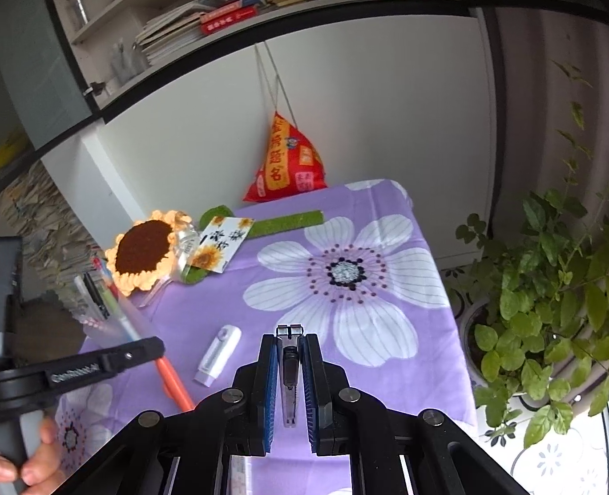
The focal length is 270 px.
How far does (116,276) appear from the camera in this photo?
398mm

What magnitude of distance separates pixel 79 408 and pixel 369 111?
32.08 inches

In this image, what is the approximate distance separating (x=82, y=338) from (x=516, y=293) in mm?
1885

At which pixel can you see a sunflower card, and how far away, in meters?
[220,243], 0.411 meters

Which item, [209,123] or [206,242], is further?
[209,123]

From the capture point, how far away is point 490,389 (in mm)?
340

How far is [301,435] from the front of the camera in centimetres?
19.9

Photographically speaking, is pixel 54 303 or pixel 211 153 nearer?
pixel 211 153

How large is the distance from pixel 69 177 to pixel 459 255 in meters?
1.30

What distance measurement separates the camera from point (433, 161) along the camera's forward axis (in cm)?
65.1

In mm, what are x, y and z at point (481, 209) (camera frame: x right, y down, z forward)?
(559, -131, 735)

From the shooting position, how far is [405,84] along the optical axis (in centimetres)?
52.8

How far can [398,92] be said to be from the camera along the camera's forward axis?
543mm

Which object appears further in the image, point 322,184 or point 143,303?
point 322,184

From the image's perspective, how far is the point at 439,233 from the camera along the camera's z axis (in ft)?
2.63

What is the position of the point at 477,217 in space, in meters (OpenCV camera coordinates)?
(0.385, -0.075, 0.520)

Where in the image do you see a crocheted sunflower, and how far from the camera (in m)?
(144,252), 0.416 m

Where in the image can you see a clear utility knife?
[290, 370]

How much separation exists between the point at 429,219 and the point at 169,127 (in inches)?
30.45

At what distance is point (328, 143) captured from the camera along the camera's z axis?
2.098 ft
